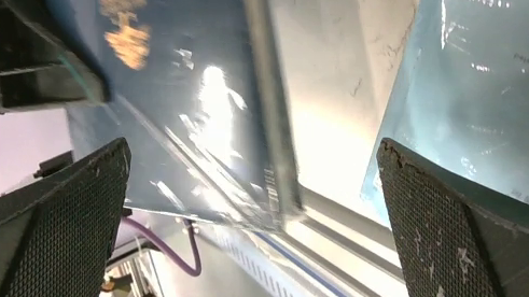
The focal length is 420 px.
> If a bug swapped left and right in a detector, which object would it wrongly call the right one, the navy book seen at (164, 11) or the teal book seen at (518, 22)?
The navy book
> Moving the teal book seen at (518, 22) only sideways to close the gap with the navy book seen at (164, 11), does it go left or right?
Left
